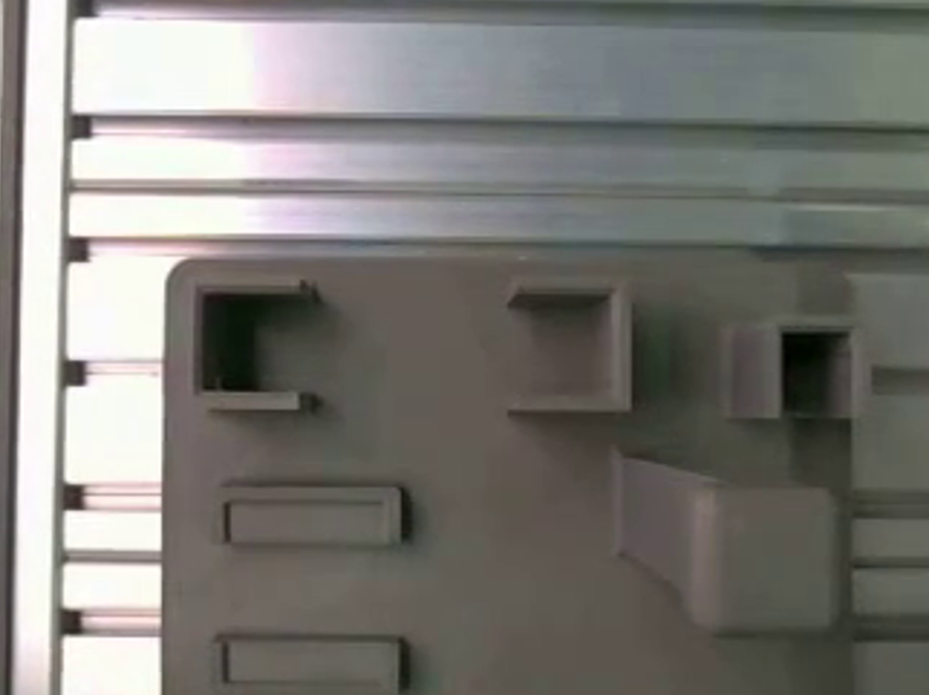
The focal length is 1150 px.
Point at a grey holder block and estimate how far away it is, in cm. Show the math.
Location: (748, 558)
Edges: (708, 630), (734, 486)
Apparent span = √((734 - 708)² + (630 - 486)²) = 146 px
Physical span ≈ 2.9 cm
Depth = focal length · physical span / apparent span = 1150 · 2.9 / 146 = 22.8 cm
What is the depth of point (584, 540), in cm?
36.0
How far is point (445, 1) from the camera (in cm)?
37.2
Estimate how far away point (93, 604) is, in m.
0.37
